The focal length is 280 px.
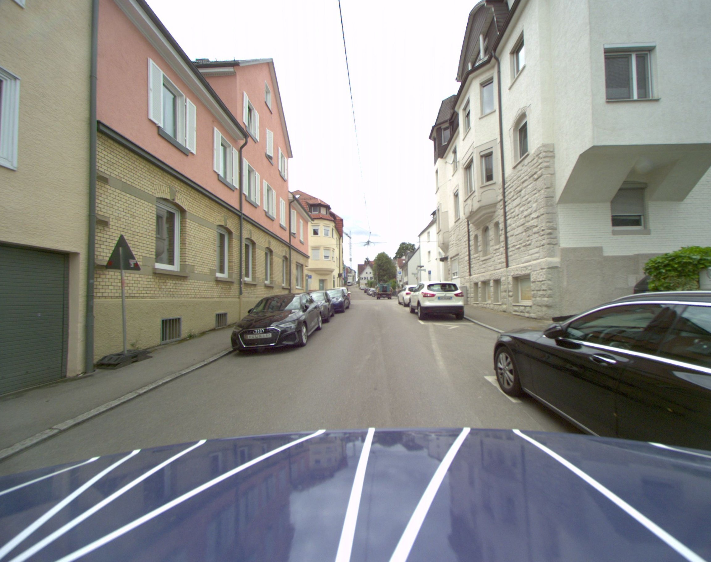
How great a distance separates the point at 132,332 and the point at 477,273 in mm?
14615

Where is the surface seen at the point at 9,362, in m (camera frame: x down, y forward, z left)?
(1.32, 4.91, 5.57)

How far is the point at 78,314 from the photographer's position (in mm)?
5834

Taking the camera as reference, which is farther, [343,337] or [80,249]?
[343,337]

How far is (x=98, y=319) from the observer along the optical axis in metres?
6.16

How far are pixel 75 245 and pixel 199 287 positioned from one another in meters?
3.92

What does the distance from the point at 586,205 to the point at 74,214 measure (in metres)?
13.3

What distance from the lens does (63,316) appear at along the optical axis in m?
5.74

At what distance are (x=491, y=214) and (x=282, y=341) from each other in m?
11.2

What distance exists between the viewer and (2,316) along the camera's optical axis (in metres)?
4.89

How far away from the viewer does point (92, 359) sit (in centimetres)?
601

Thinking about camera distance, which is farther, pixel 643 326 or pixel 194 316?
pixel 194 316

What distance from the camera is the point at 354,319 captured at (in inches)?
533

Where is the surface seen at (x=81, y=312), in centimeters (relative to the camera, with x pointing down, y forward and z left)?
(61, 582, 528)

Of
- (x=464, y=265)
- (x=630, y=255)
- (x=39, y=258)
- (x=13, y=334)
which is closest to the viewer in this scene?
(x=13, y=334)

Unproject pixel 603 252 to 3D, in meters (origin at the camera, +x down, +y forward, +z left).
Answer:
(-0.91, 8.53, -7.99)

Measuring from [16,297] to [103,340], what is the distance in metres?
1.57

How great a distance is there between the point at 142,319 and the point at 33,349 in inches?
79.7

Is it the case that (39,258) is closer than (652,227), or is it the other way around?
(39,258)

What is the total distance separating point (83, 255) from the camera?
5864mm

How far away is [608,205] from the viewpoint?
8687 mm

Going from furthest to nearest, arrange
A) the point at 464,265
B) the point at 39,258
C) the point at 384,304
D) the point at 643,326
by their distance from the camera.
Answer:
the point at 384,304 > the point at 464,265 > the point at 39,258 > the point at 643,326

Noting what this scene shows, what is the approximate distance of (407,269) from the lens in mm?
54494
